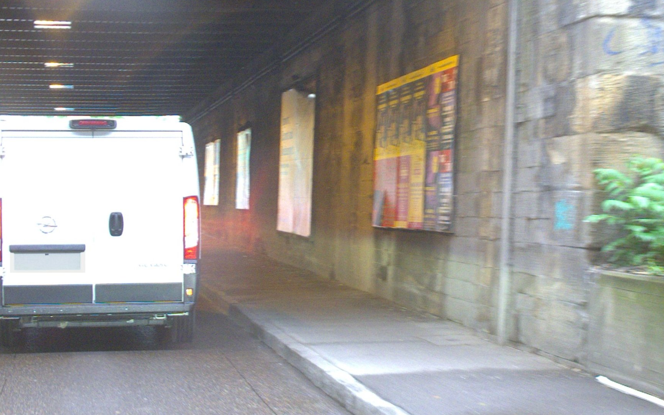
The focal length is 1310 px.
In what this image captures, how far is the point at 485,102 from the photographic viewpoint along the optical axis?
12.8 metres

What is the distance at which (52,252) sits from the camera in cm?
1185

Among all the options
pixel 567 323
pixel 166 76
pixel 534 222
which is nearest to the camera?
pixel 567 323

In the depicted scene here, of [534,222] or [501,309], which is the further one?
[501,309]

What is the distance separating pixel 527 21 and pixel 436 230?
3456mm

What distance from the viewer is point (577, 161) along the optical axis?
10343 mm

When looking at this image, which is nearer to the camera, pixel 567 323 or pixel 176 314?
pixel 567 323

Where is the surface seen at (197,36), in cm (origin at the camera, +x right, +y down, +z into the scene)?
(-257, -325, 2508)

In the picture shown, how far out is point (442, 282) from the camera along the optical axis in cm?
1411

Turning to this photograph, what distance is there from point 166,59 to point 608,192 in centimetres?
2077

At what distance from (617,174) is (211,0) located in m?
11.9

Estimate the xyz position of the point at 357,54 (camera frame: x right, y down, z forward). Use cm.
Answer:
(37, -221, 1898)

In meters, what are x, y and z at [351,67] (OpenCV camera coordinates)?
(0.29, -2.07, 19.44)

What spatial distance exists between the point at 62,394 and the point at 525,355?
3910 millimetres

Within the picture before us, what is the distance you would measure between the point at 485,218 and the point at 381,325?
6.94 ft

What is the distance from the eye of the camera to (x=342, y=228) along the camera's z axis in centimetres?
1969

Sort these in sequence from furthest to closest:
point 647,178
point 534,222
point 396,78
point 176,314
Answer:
1. point 396,78
2. point 176,314
3. point 534,222
4. point 647,178

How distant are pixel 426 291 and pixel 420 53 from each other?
279 centimetres

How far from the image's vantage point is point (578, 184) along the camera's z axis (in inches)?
404

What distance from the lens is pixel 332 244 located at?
20.3 meters

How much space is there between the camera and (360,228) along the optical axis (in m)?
18.4

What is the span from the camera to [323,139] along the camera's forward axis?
21.3 metres

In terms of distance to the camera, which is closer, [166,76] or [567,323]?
[567,323]
